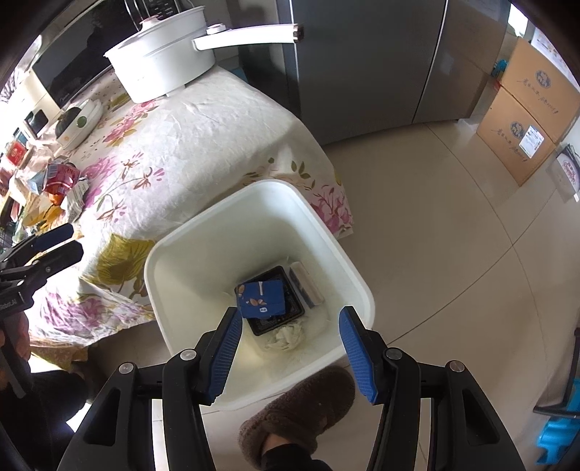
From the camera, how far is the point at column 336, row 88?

around 38.4 centimetres

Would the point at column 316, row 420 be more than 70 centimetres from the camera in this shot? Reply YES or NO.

NO

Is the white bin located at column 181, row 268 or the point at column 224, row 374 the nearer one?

the point at column 224, row 374

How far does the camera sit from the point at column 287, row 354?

around 40.7 centimetres

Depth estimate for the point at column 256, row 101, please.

around 26.7 centimetres

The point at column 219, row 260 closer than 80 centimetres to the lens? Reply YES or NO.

YES

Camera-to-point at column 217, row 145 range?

around 23.6 centimetres

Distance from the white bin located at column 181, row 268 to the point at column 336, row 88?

around 47.5 centimetres

